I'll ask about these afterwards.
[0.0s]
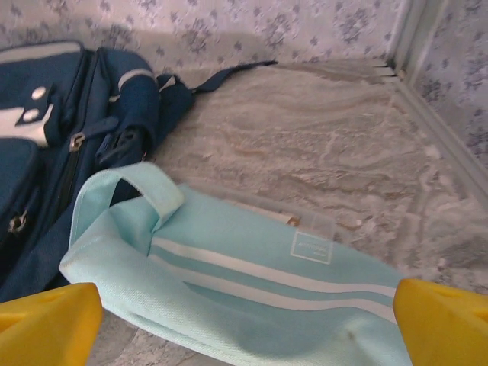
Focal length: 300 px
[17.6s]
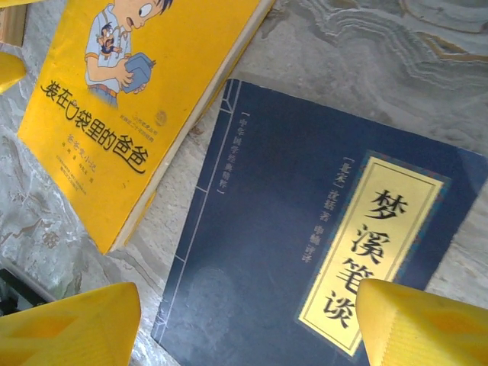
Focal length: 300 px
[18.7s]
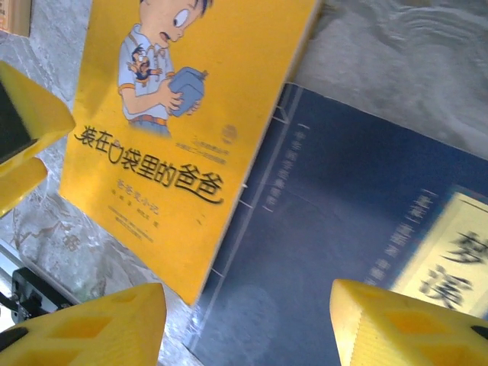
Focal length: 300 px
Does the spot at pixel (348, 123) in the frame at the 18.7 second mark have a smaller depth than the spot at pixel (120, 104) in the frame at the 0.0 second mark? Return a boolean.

true

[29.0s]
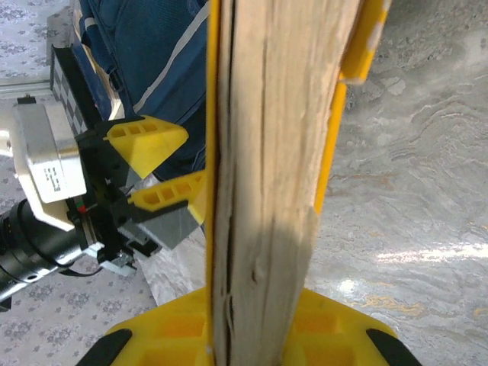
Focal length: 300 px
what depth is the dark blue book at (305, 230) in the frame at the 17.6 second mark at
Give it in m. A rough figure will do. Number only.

0.16

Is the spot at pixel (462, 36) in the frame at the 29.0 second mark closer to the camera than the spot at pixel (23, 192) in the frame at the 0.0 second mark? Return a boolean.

true

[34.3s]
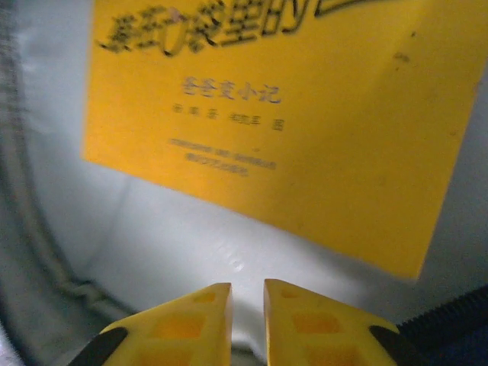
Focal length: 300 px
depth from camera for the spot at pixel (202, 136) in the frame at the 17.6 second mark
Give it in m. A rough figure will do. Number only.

0.19

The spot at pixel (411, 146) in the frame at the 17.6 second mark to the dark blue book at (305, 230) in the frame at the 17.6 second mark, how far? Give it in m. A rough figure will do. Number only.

0.06

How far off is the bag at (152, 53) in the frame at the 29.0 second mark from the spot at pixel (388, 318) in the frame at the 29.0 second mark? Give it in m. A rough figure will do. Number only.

0.35

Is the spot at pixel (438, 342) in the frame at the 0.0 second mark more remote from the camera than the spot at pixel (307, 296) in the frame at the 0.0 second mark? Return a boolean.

false

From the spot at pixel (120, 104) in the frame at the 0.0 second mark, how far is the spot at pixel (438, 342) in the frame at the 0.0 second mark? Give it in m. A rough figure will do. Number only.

0.28

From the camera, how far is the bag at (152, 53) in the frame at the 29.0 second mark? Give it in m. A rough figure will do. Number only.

0.31

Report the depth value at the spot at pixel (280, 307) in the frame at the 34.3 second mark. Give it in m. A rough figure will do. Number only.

0.07

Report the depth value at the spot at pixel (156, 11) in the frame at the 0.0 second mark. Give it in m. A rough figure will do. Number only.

0.40

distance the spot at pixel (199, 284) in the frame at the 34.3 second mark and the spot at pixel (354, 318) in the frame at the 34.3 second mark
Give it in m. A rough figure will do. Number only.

0.08

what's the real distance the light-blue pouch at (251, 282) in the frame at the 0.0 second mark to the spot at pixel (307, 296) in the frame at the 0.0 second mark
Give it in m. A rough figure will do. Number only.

0.03

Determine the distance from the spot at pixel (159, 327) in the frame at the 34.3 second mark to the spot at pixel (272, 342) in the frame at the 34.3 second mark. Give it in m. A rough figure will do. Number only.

0.03

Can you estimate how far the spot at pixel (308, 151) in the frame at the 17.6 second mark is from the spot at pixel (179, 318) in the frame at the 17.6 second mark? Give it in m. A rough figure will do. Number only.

0.15

